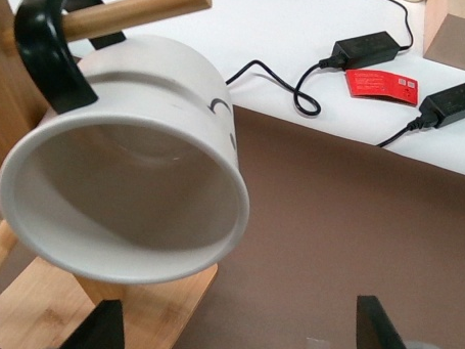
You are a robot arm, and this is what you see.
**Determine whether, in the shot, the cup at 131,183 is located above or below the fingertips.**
Above

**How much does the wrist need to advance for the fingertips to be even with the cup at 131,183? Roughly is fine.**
5cm

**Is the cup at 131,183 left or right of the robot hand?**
Left

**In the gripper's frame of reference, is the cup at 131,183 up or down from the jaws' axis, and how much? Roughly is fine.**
Up by 4cm

